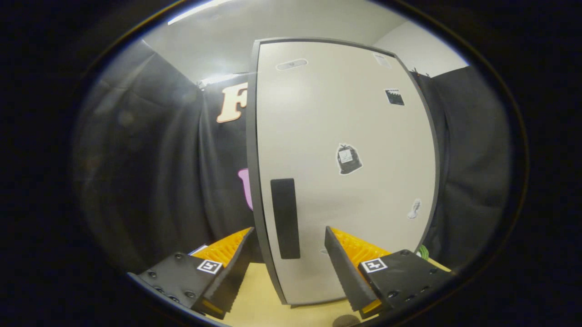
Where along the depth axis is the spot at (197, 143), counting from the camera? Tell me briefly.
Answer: Somewhere near 71.7 centimeters.
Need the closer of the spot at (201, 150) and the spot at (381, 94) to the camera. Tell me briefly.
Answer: The spot at (381, 94), by the look of it.
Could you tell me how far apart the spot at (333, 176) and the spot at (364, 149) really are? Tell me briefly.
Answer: Straight line: 6.6 centimeters.
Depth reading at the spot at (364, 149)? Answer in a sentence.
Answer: I'd estimate 19.9 centimeters.
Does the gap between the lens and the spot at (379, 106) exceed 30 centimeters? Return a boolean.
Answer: False
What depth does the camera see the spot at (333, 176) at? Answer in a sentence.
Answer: That's 20.0 centimeters.
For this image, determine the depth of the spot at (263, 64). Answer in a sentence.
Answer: It's 19.6 centimeters away.
